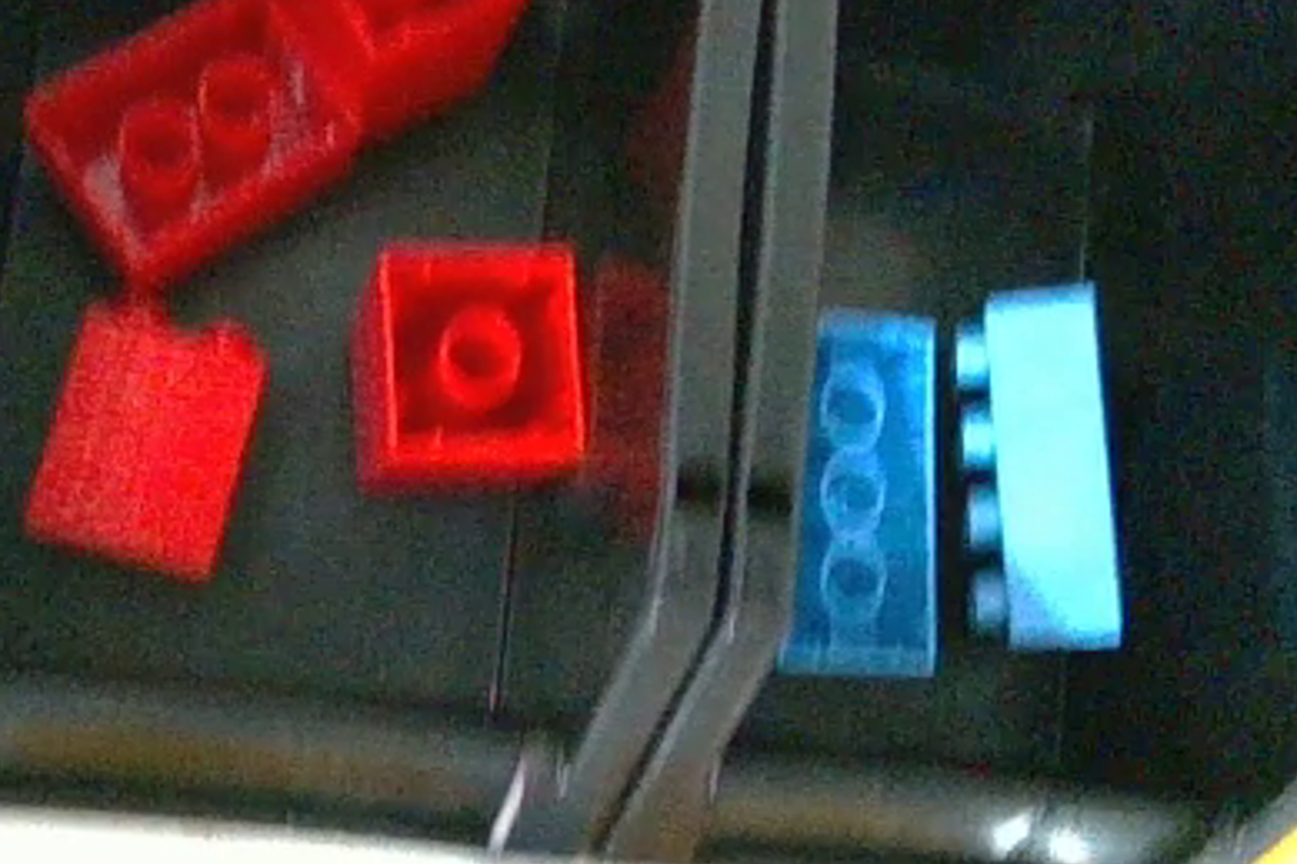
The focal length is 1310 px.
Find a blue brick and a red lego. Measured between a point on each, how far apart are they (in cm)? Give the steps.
Blue brick: at (865, 552), depth ≈ 23.9 cm
Red lego: at (155, 418), depth ≈ 22.0 cm
Gap in the image plane ≈ 12.7 cm
Depth gap = 23.9 - 22.0 = 1.9 cm
Straight-line distance = √(gap in the image plane² + depth gap²) = √(12.7² + 1.9²) = 12.8 cm
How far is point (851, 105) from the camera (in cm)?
27.3
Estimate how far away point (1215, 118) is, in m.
0.25
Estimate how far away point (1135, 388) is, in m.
0.26
